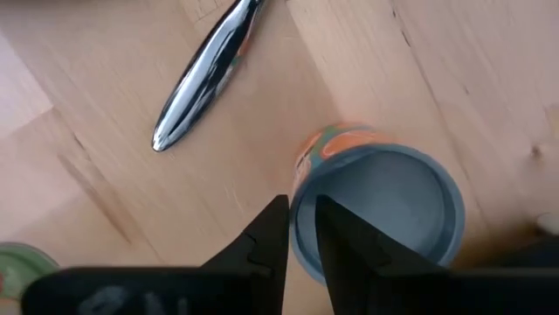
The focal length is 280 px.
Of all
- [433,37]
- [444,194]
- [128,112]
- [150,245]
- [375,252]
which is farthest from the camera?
[150,245]

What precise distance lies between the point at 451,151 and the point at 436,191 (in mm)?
55

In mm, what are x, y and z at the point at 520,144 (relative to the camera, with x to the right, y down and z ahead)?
(129, -6, 150)

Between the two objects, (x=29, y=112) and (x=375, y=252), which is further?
(x=29, y=112)

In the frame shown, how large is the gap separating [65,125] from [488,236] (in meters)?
0.259

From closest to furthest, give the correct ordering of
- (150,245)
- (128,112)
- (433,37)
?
1. (433,37)
2. (128,112)
3. (150,245)

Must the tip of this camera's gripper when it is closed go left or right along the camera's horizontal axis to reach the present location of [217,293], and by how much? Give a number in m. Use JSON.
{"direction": "left", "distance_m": 0.018}

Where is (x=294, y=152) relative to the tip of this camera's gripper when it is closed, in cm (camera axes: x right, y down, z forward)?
(-0.1, -2.1, 5.2)

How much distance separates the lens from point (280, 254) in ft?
0.205

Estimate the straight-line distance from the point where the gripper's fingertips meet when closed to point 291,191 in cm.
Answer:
5.8

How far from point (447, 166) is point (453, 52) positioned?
0.060 meters

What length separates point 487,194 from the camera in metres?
0.159

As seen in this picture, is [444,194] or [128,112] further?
[128,112]

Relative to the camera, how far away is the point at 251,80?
0.152 metres

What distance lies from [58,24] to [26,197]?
111 millimetres

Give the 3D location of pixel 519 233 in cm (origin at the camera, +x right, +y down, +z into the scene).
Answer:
(14.0, 4.4, 16.2)

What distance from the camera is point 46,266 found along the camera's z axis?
0.185 meters

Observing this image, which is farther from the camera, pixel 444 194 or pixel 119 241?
pixel 119 241

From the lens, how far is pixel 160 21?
147 mm

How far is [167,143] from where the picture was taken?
0.514 ft

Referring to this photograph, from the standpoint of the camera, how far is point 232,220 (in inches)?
6.86

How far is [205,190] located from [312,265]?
8.9cm

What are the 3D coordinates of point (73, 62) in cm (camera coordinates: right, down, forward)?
(-11.4, -5.3, 15.7)

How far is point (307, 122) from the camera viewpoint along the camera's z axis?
156 millimetres

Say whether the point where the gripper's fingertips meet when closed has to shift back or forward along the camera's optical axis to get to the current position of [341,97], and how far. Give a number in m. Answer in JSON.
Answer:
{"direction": "forward", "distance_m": 0.042}

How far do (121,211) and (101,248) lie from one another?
0.033 metres

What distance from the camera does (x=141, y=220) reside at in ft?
0.587
